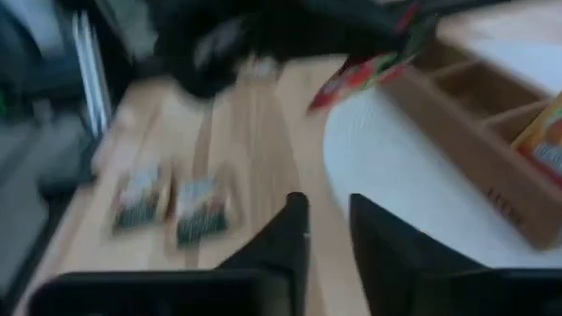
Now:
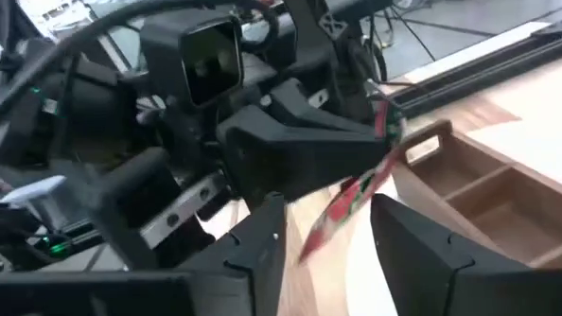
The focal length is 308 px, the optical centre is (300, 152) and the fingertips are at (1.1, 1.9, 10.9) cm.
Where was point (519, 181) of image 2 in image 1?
[485, 72]
